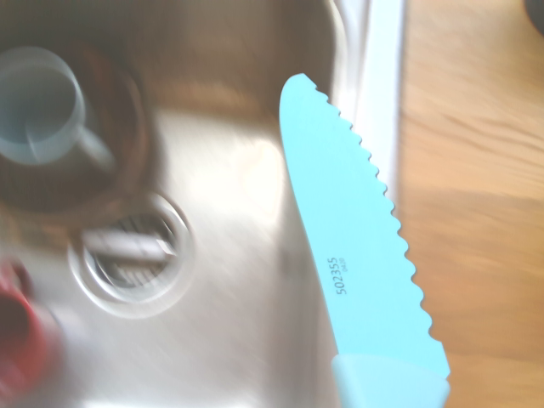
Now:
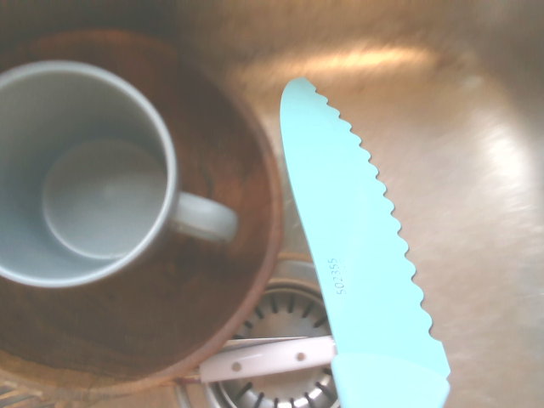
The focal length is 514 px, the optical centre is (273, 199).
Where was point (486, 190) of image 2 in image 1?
[268, 174]
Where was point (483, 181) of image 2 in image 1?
[268, 168]
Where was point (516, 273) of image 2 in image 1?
[268, 221]
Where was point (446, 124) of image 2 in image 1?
[259, 133]
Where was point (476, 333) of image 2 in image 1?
[236, 247]
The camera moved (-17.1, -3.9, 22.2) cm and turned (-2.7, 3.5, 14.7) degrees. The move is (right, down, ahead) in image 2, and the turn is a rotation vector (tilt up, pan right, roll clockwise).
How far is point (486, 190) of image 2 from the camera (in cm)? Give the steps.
Match in image 1: (268, 174)
Lens distortion: small
Without the rotation = (268, 174) rotated by (2.7, -3.5, -14.7) degrees = (227, 156)
Shift in x = 227 − 486 = -259 px
Pixels from centre = 227 − 273 = -46 px
Depth = (focal length × move right − pixels from centre × move ahead) / shift = (514 × (-17.1) − (-46) × 22.2) / (-259) = (-8789.4 − (-1021.2)) / (-259) = -7768.2 / (-259) = 30.0 cm
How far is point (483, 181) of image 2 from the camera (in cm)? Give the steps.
Match in image 1: (268, 168)
Lens distortion: small
Without the rotation = (268, 168) rotated by (2.7, -3.5, -14.7) degrees = (226, 150)
Shift in x = 226 − 483 = -257 px
Pixels from centre = 226 − 273 = -47 px
Depth = (focal length × move right − pixels from centre × move ahead) / shift = (514 × (-17.1) − (-47) × 22.2) / (-257) = (-8789.4 − (-1043.4)) / (-257) = -7746 / (-257) = 30.1 cm
